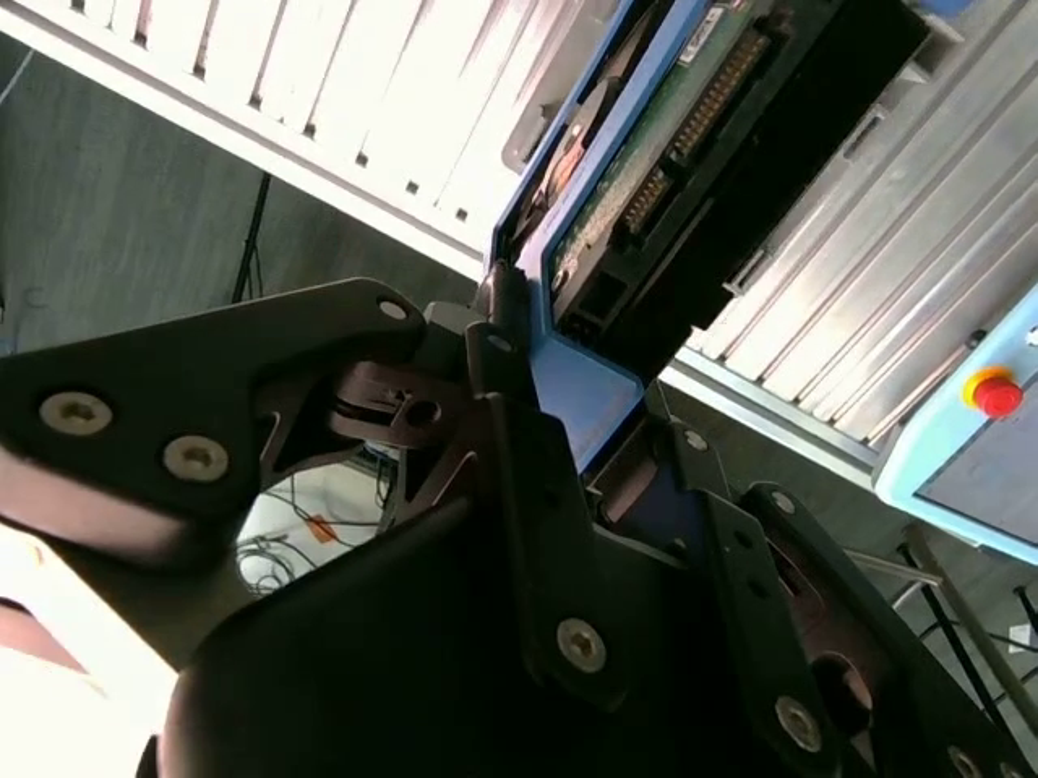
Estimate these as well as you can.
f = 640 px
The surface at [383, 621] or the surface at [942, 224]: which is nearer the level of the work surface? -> The surface at [942, 224] is lower.
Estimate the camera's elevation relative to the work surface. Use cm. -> The camera is at 46.7 cm.
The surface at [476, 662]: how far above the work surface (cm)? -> Its height is 42.5 cm.
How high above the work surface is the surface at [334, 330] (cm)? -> Its height is 38.0 cm.
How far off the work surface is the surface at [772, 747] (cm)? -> It's 42.7 cm up.
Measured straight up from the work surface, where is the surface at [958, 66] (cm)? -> Its height is 0.0 cm.
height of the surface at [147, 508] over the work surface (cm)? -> Its height is 42.0 cm.
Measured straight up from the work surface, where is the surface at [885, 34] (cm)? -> Its height is 35.1 cm.
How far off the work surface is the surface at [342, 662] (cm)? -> Its height is 42.9 cm.
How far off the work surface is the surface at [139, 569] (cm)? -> It's 42.1 cm up.
